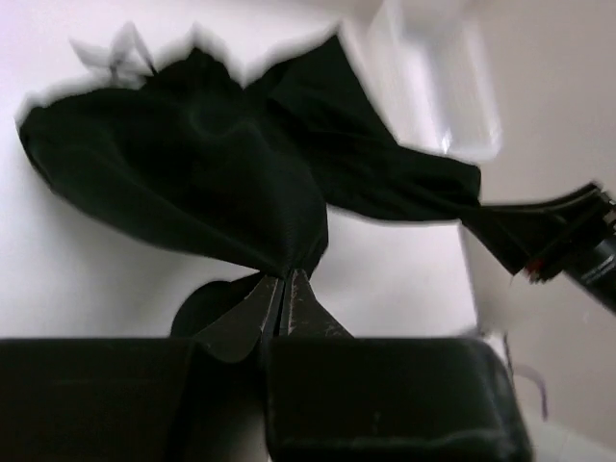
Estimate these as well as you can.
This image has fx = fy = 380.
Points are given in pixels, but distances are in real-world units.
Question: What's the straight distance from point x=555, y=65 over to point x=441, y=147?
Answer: Roughly 0.254 meters.

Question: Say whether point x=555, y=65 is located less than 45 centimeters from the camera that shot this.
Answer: nope

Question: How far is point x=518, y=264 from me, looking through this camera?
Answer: Close to 0.360 meters.

